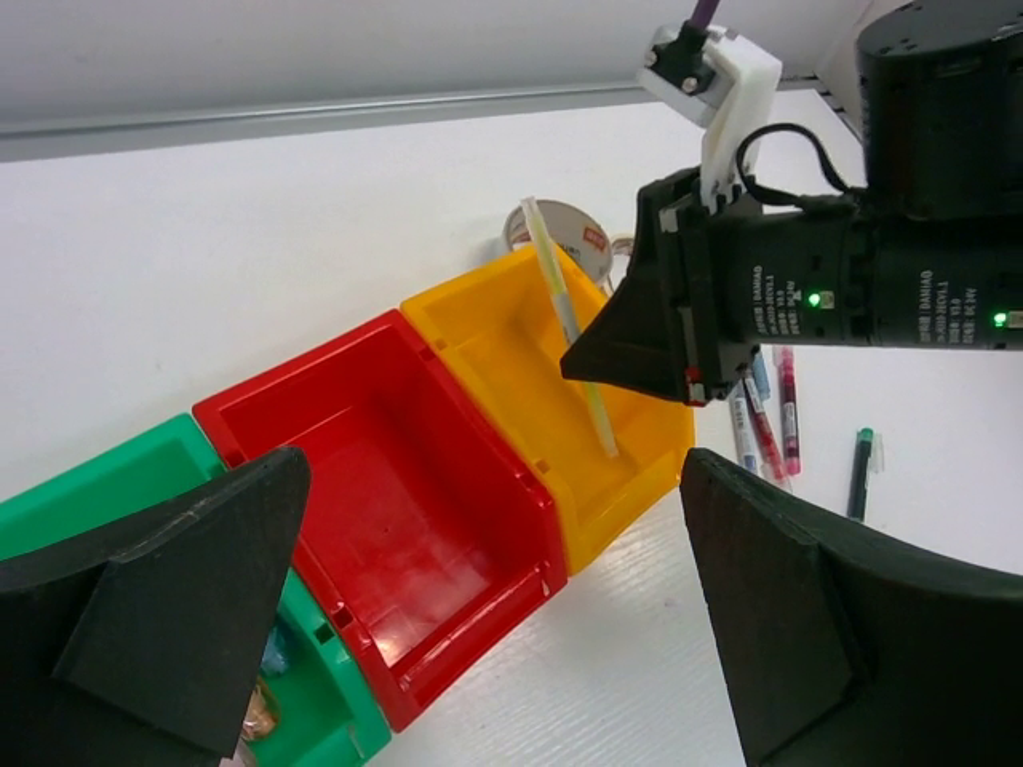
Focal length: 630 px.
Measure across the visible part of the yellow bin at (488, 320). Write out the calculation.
Real span ≈ 18.1 cm
Edges: (485, 267), (642, 512)
Span in pixels = √((642 − 485)² + (512 − 267)²) = 291 px
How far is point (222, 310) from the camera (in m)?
0.406
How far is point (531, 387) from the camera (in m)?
0.441
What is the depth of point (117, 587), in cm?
8.0
